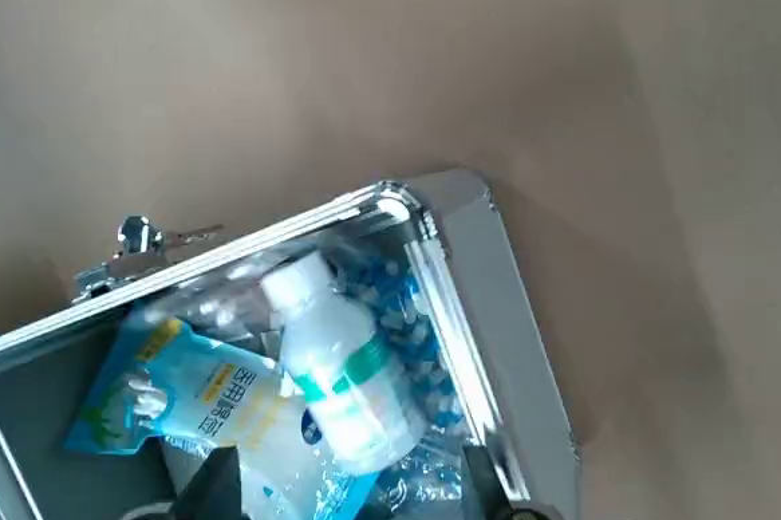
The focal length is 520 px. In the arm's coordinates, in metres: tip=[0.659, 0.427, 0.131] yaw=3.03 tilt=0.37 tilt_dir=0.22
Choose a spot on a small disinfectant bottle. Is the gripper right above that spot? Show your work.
Small disinfectant bottle: at (340, 378)
Going straight down, the gripper lands at: (427, 361)
Gap right in the image ≈ -0.028 m
Gap up in the image ≈ 0.001 m
Image right, in the arm's axes = (cos(yaw), sin(yaw)) = (cos(3.03), sin(3.03)) = (-0.994, 0.111)
Image up, in the arm's axes = (-sin(yaw), cos(yaw)) = (-0.111, -0.994)
Move = gap right · image right + gap up · image up = -0.028 · (-0.994, 0.111) + 0.001 · (-0.111, -0.994) = (0.028, -0.004) m
Target = tip + move = (0.659, 0.427) + (0.028, -0.004) = (0.687, 0.423) m
Length of the move = √(0.028² + (-0.004)²) = 0.028 m
Lined up (within 0.02 m)? 0.028 ≥ 0.02, so no
